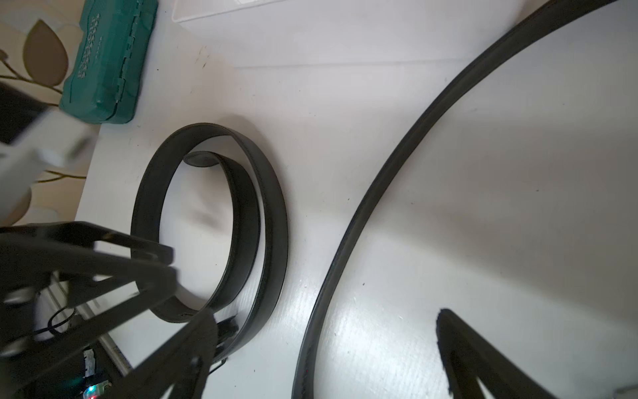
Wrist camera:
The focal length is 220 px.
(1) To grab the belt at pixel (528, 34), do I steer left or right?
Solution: right
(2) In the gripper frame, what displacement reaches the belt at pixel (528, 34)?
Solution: right: 5.4 inches / up: 4.4 inches / forward: 4.6 inches
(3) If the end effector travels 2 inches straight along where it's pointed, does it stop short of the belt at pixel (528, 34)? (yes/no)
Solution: yes
